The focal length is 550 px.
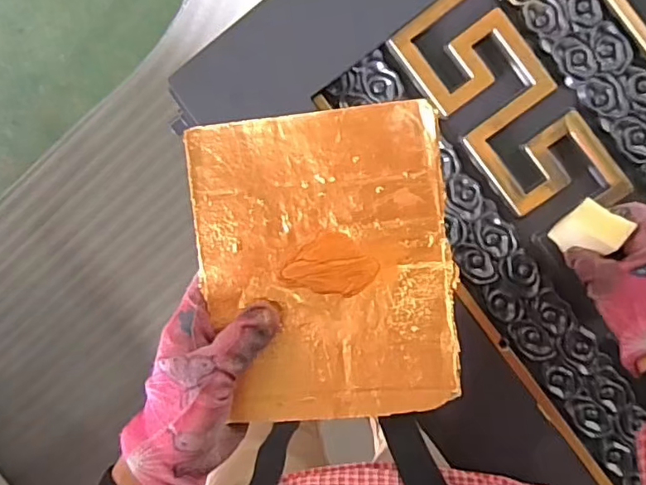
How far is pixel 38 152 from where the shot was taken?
1243mm

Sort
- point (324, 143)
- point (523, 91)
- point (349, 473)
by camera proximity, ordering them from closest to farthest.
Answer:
point (324, 143), point (349, 473), point (523, 91)

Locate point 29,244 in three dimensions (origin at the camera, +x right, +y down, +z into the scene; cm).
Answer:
(-67.6, 0.4, 122.4)

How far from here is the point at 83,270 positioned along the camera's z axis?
1.250 metres

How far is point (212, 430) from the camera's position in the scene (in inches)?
11.79

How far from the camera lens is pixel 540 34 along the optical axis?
1.661 feet

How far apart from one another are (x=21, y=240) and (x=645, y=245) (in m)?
1.223

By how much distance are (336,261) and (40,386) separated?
1174mm

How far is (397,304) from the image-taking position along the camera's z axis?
1.032ft

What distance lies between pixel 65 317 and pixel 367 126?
115.9 cm

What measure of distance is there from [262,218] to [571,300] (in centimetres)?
34.4

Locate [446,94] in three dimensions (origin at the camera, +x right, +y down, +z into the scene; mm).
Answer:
(112, -135, 510)

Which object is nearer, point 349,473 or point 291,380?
point 291,380

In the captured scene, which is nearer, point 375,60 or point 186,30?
point 375,60

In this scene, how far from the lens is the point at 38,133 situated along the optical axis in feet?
4.027

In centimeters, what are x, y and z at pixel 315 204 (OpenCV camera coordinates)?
(-0.5, -2.2, 31.1)

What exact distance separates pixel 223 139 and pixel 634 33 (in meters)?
0.399

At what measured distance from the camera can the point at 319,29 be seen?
0.537 metres

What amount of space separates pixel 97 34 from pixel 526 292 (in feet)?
3.574

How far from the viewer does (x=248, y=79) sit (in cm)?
53.2

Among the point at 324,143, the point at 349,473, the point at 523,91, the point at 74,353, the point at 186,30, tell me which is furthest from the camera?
the point at 74,353

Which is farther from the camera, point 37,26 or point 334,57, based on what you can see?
point 37,26

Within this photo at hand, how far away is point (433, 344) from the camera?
0.312 meters
